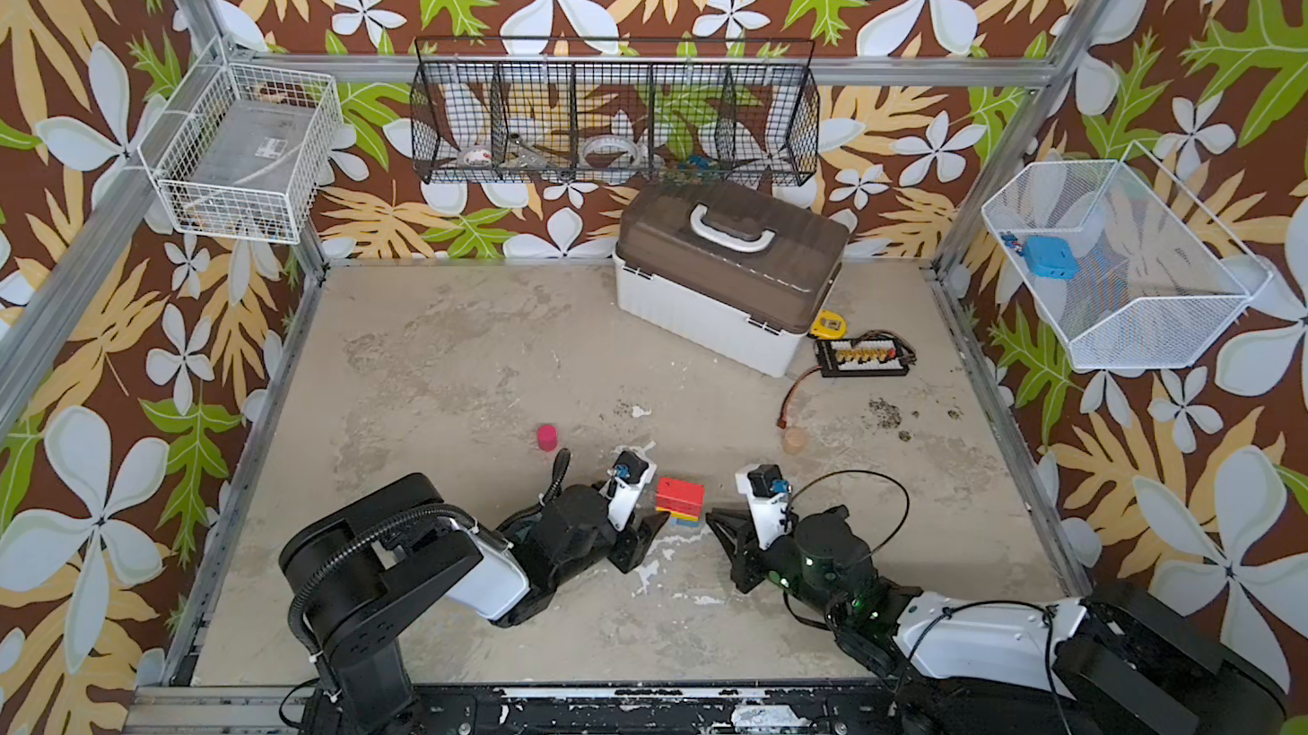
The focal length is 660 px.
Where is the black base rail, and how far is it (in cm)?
(858, 724), 76.0 cm
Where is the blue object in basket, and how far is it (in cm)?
(1050, 256), 87.2 cm
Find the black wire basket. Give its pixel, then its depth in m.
(500, 109), 0.985 m
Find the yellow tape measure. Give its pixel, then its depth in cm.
(829, 324), 111.2 cm
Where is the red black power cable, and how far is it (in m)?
(780, 422), 1.012 m
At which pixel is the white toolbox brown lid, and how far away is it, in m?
(736, 272), 0.964 m
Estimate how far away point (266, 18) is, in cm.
90.5
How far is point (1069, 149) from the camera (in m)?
0.953
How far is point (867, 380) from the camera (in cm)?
106.7
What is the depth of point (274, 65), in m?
0.929
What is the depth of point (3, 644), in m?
0.598
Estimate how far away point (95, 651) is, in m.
0.711
